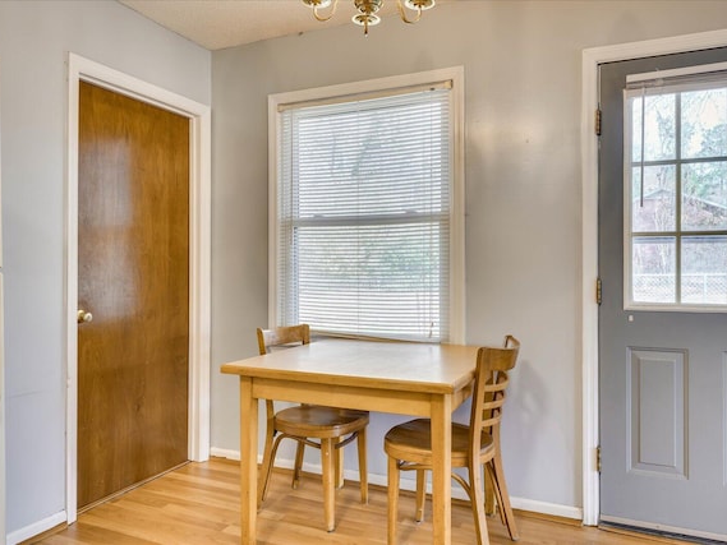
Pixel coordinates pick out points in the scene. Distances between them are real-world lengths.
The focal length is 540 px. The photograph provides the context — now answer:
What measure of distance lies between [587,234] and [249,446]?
170cm

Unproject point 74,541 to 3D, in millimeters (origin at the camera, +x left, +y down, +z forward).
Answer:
(1212, 1132, 2287)

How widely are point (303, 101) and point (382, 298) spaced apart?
46.8 inches

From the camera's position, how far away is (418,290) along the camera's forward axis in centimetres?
279

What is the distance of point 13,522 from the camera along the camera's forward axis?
2217 mm

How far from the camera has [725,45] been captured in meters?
2.21

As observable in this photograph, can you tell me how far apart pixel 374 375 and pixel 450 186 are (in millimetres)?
1179

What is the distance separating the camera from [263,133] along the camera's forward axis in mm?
3161

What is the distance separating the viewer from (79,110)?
255 centimetres

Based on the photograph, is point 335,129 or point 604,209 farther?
point 335,129

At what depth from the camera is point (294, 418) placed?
8.10 feet

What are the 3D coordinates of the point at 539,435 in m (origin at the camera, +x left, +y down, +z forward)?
(-0.82, 0.76, 2.52)

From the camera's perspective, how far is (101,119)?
2.67 m

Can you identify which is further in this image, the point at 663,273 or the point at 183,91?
the point at 183,91

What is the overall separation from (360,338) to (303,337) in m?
0.31

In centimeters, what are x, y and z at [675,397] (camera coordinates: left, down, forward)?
(-133, 53, 229)

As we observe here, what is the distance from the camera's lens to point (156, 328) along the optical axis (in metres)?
3.00

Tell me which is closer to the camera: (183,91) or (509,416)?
(509,416)

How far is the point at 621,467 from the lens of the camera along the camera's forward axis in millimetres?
2376

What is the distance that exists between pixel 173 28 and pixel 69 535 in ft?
8.41

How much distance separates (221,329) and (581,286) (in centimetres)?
203
